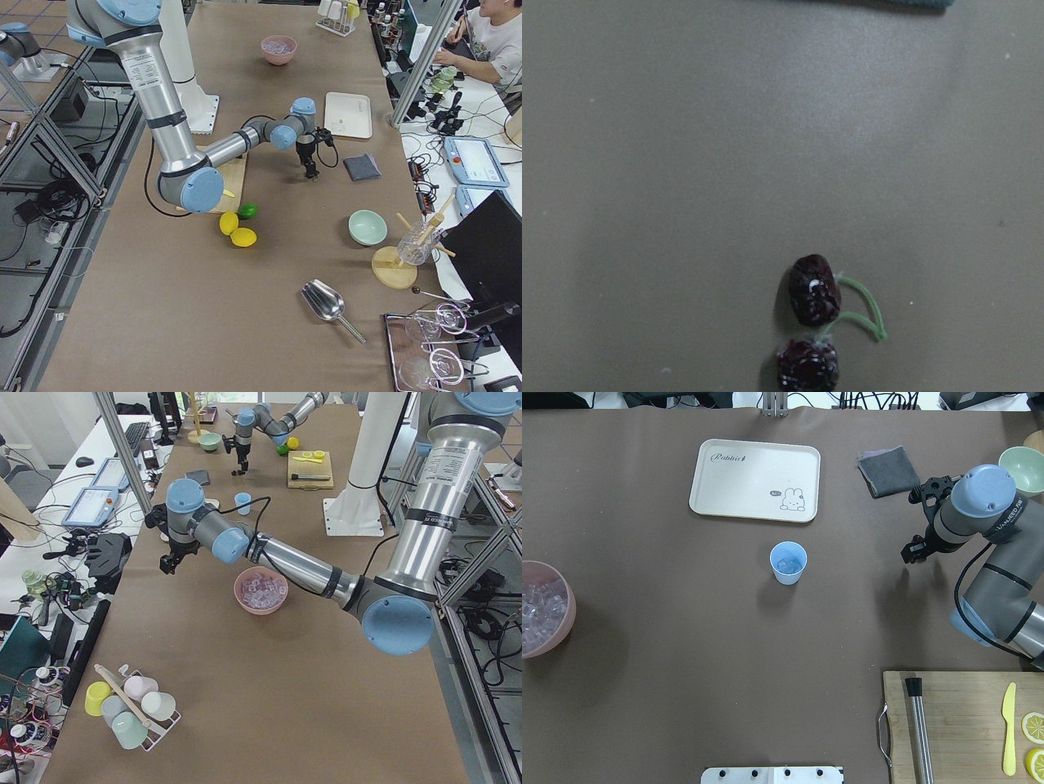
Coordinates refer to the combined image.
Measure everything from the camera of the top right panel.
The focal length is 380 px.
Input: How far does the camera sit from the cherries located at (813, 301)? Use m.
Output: It's 0.15 m away.
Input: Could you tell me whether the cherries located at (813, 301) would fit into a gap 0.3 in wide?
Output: no
